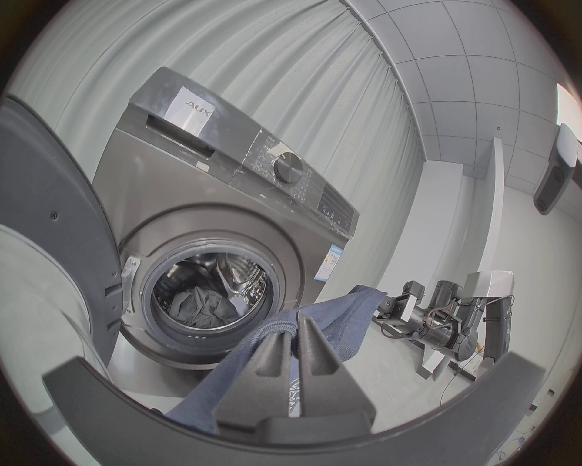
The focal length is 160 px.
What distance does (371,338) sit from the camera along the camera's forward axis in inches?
57.84

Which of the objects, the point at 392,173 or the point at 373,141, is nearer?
the point at 373,141

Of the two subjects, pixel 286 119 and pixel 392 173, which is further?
pixel 392 173

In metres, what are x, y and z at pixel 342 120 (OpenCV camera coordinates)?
(0.378, -0.818, 0.970)

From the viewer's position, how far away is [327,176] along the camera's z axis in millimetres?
1044

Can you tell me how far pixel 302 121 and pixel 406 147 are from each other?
5.682 feet

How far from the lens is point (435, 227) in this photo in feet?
6.06

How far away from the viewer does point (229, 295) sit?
0.64 metres

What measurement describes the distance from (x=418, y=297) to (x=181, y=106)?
51.6 cm

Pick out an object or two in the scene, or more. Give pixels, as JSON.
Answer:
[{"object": "navy cloth", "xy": [340, 318]}]

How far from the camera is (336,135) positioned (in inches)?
38.52

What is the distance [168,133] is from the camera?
0.17 m

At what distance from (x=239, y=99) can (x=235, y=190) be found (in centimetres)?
70.5

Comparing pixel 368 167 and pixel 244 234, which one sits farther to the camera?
pixel 368 167

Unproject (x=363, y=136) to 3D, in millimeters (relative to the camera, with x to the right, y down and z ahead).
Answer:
(615, -806, 1126)

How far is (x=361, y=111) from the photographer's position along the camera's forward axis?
1.04 metres

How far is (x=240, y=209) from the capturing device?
27.3cm

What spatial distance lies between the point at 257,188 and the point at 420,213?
2.79m
